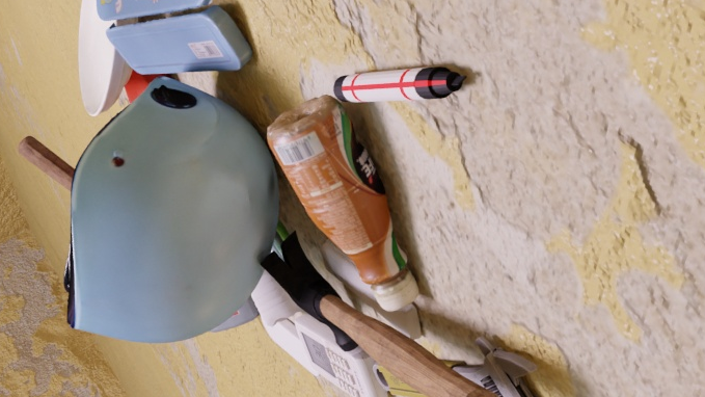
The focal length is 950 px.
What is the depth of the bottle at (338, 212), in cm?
69.4
